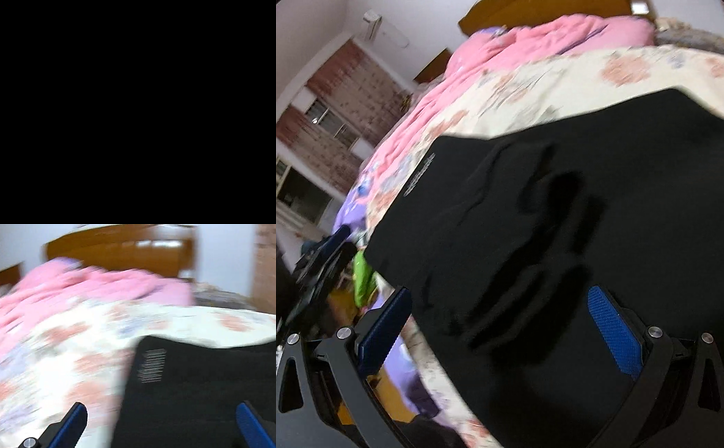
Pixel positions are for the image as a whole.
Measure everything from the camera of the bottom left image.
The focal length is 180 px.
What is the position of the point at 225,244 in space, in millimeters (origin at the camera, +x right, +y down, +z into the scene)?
(821, -928, 1491)

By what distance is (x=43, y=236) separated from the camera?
6.391 feet

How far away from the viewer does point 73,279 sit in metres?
1.262

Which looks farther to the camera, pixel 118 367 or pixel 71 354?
pixel 71 354

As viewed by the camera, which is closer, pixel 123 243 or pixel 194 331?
pixel 194 331

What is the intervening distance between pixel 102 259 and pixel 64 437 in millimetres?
1887

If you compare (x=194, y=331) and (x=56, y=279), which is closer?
(x=194, y=331)

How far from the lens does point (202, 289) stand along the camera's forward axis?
1.669 meters

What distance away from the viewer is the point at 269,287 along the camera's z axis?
118.7 cm

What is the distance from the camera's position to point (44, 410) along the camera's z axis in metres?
0.223

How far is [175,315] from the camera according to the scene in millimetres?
499

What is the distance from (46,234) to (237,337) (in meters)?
2.521

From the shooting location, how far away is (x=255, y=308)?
1.325 m

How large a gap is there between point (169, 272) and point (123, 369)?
1499mm

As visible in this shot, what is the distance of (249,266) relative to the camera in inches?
59.29

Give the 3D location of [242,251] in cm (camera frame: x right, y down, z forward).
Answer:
(100.0, -87.1, 146.5)

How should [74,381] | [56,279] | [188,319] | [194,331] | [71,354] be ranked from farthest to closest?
[56,279] > [188,319] > [194,331] > [71,354] > [74,381]

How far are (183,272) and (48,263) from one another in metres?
1.314

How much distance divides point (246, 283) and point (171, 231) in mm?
916

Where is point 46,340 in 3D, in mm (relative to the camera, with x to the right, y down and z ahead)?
(-224, 6, 406)

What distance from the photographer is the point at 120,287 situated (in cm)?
108.9

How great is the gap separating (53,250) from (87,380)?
7.160 ft

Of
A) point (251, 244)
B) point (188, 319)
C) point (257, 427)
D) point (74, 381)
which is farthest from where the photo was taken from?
point (251, 244)
